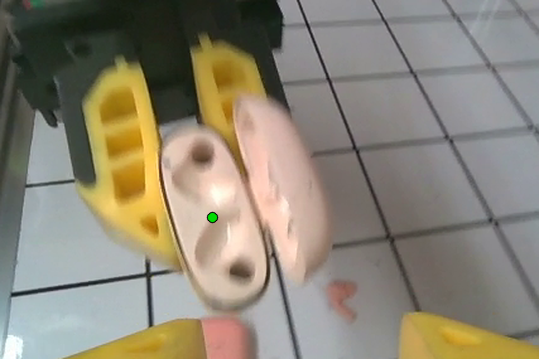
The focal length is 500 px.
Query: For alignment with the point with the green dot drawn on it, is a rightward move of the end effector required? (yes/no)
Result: No
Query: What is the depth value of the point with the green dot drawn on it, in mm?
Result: About 137 mm
